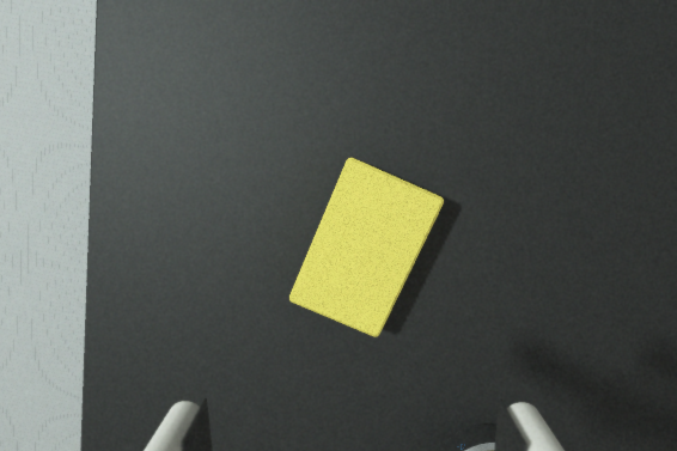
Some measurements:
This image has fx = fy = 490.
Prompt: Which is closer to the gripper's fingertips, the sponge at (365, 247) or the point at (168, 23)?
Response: the sponge at (365, 247)

